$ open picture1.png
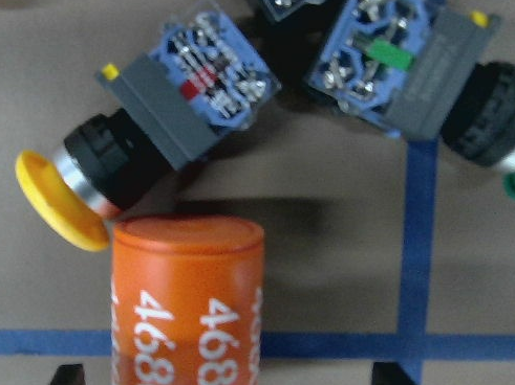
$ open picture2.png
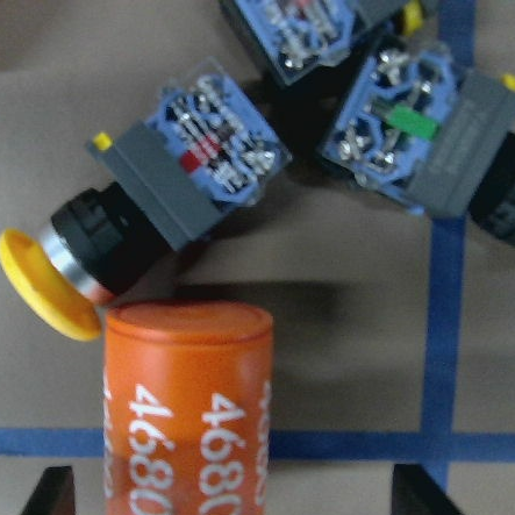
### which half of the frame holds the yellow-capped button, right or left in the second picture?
left

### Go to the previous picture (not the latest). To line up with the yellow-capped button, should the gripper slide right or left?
left

